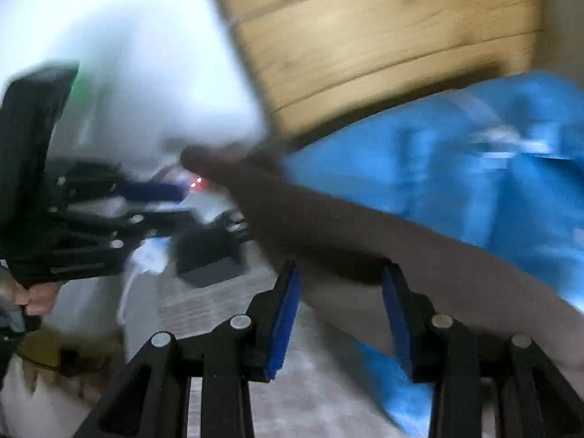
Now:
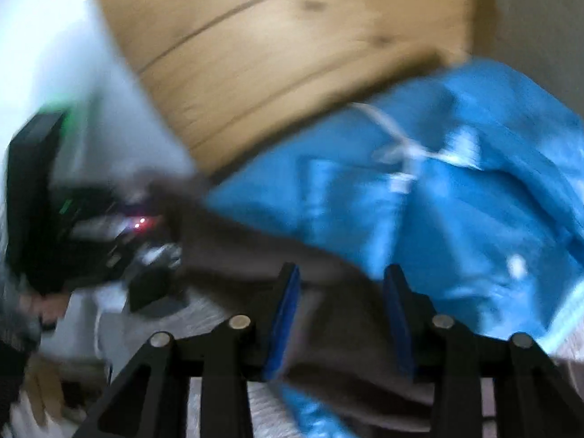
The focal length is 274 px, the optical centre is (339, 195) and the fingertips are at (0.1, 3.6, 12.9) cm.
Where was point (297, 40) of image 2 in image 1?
[395, 25]
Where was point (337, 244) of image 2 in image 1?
[441, 206]
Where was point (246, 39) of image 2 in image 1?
[350, 14]
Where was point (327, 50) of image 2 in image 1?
[419, 39]
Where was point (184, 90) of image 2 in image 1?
[283, 50]
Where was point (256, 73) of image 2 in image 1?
[354, 47]
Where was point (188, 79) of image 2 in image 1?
[288, 40]
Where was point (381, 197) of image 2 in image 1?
[478, 170]
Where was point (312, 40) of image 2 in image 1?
[407, 28]
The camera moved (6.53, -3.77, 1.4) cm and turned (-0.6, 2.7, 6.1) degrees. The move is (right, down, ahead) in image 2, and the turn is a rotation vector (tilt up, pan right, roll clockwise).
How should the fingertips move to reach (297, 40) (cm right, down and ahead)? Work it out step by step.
Same point in image 1: (395, 25)
Lens distortion: too large to triangulate
Estimated depth ≈ 21.2 cm
Right of the camera ≈ -3.7 cm
Down from the camera ≈ -13.6 cm
Offset = (right, down, depth) - fingertips = (-3.7, -13.6, 21.2) - (0.1, 3.6, 12.9) = (-3.8, -17.2, 8.3) cm
Between the fingers? no
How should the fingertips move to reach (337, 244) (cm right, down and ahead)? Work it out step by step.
Same point in image 1: (441, 206)
Lens distortion: small
Corrected for the turn = (441, 206) rotated by (0.6, -2.7, -6.1) degrees = (427, 193)
Shift in x = 427 - 337 = 90 px
Pixels from centre = 427 - 339 = 88 px
Depth = (focal length × move right - pixels from centre × move ahead) / shift = (274 × 6.53 - 88 × 1.4) / 90 = (1789.22 - 123.2) / 90 = 1666.02 / 90 = 18.5 cm
Right of the camera = (x - centre x) × depth / focal length = (337 - 339) × 18.5 / 274 = -0.1 cm
Down from the camera = (y - centre y) × depth / focal length = (244 - 195) × 18.5 / 274 = 3.3 cm
Offset = (right, down, depth) - fingertips = (-0.1, 3.3, 18.5) - (0.1, 3.6, 12.9) = (-0.2, -0.3, 5.6) cm
Between the fingers? no
